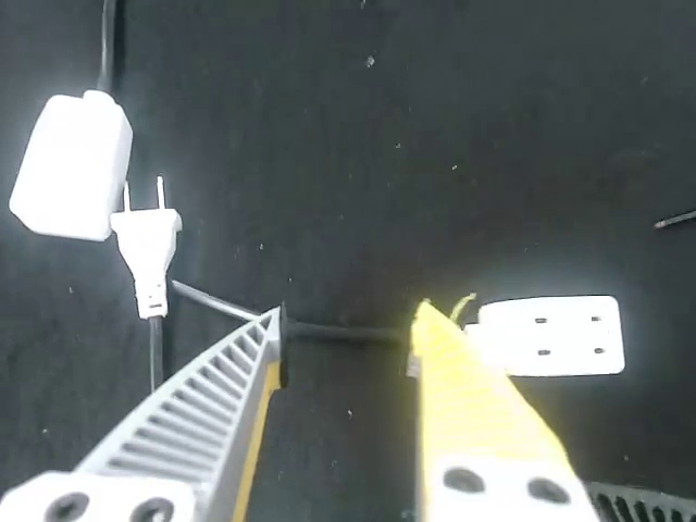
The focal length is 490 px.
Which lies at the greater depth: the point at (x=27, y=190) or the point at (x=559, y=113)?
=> the point at (x=559, y=113)
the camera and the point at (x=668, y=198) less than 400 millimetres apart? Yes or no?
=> yes
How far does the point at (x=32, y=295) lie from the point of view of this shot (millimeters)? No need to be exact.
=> around 189 millimetres
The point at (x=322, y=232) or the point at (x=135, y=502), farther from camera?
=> the point at (x=322, y=232)
